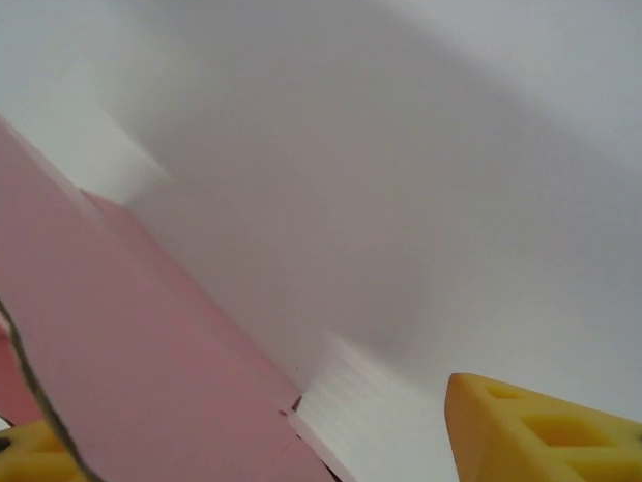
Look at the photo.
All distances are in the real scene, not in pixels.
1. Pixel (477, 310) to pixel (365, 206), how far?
7.7 centimeters
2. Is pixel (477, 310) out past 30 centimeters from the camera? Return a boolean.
false
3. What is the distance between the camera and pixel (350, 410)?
20.4 centimeters
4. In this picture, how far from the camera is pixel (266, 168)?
22.5 centimeters
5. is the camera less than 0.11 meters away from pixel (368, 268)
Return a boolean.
false
